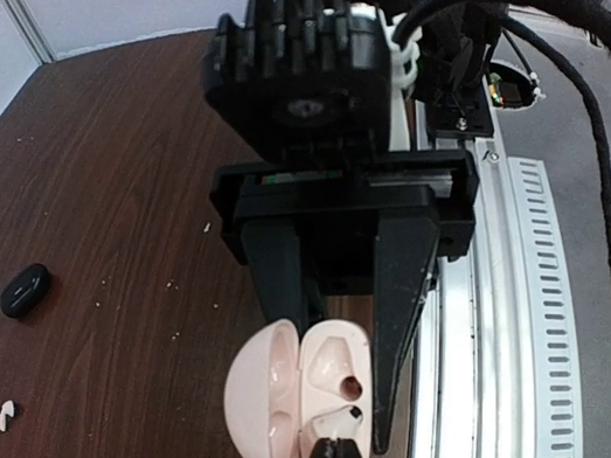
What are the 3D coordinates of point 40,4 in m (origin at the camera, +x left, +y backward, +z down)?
(0.527, -0.574, -0.446)

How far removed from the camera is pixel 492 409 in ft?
0.753

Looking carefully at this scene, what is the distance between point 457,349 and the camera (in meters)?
0.257

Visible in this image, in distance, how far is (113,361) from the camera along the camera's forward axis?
0.951ft

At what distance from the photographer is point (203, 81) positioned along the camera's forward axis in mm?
68

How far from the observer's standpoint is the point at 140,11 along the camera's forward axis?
0.588 m

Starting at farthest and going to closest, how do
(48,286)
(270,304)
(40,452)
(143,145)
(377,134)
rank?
(143,145)
(48,286)
(40,452)
(270,304)
(377,134)

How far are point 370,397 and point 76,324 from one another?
31.3 cm

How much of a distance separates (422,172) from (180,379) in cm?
23.8

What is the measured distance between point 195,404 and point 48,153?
40.7cm

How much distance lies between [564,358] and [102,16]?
84.0 cm

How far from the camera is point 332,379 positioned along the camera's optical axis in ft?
0.355

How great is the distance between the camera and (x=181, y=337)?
0.294 meters

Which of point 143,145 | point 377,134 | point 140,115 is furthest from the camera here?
point 140,115

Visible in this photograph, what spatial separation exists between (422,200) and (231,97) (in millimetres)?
76

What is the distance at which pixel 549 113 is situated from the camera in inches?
14.45

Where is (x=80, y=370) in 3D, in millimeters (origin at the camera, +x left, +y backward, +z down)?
(198, -288, 119)

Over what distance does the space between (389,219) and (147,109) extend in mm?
437

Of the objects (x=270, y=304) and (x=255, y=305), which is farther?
(x=255, y=305)

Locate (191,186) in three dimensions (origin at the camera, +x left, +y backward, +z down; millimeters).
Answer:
(113, -377, -43)

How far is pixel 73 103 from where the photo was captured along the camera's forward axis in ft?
1.693
